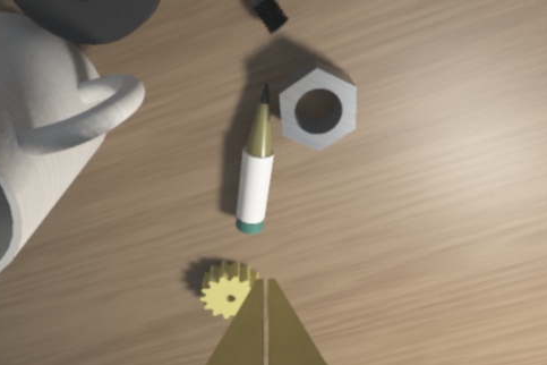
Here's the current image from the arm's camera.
How far ahead, along the approach direction, is the marker at (255, 171) from the gripper fingers in mm?

104 mm

Euclidean distance, fingertips → the spot at pixel (107, 31) in mm?

138 mm

Please say distance from gripper finger tip until the nut at (327, 124). (in mm)

116 mm

tool tip to the gear at (227, 287), distance please
(in mm)

152 mm

